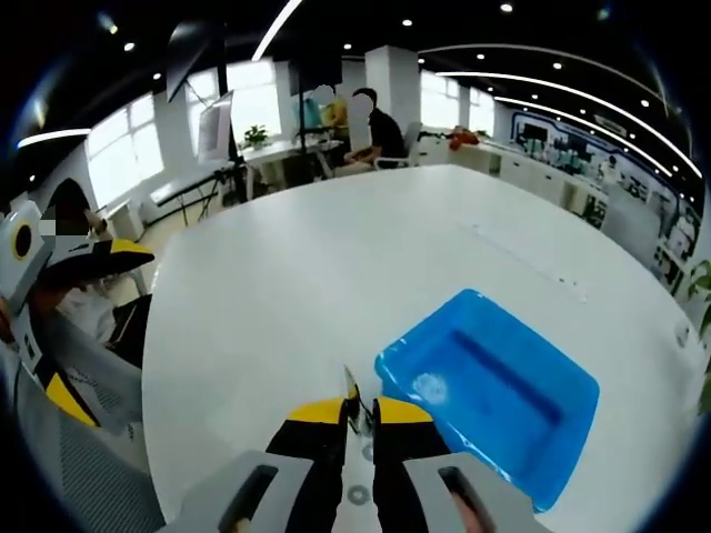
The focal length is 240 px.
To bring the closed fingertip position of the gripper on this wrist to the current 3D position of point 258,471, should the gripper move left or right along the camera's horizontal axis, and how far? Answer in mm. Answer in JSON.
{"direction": "left", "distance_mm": 31}

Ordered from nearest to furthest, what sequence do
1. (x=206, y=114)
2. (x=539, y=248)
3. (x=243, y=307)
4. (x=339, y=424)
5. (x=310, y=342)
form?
(x=339, y=424) → (x=310, y=342) → (x=243, y=307) → (x=539, y=248) → (x=206, y=114)

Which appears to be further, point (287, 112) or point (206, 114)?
point (287, 112)

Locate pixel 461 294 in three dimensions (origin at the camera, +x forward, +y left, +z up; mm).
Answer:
(197, -93, -11)

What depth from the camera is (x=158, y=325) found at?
24.0 centimetres

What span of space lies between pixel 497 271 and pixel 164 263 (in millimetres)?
619

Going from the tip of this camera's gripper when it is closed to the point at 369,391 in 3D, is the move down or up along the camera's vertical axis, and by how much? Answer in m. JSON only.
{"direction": "down", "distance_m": 0.031}

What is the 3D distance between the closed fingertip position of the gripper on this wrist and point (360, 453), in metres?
0.069

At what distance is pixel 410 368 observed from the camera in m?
0.191

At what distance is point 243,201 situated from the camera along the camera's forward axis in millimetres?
767

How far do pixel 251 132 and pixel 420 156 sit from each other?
233.6 cm

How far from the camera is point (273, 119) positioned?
322.7 centimetres

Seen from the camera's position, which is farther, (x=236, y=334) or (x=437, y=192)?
(x=437, y=192)

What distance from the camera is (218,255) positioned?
0.371 meters

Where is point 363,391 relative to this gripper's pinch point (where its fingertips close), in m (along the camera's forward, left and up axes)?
(0.060, 0.000, -0.031)

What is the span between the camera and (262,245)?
384 millimetres

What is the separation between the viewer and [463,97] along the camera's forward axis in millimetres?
3963

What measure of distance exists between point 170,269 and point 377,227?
414 mm

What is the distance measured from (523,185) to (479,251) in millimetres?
2373

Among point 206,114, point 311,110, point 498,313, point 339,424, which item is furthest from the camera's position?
point 311,110

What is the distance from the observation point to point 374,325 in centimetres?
24.2

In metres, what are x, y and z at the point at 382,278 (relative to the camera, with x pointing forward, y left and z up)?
(0.302, -0.031, 0.006)

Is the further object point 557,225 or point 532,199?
point 532,199

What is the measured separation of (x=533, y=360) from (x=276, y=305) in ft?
0.922

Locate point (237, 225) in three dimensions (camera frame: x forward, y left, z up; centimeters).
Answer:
(46.7, 27.3, 12.8)

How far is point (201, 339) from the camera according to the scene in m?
0.227

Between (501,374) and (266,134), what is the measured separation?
10.381 ft
